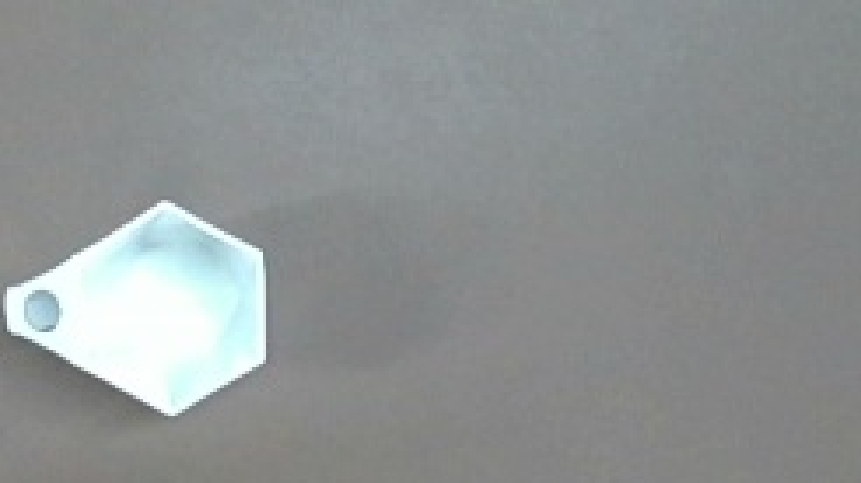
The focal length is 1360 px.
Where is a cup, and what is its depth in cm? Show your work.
Position in the image: (152, 309)
Edges: (72, 257), (262, 360)
Apparent size = √((262 - 72)² + (360 - 257)²) = 216 px
Physical size ≈ 10.1 cm
Depth = focal length · physical size / apparent size = 1360 · 10.1 / 216 = 63.6 cm
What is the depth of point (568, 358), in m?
0.651
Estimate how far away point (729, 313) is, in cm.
64.6
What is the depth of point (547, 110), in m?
0.636
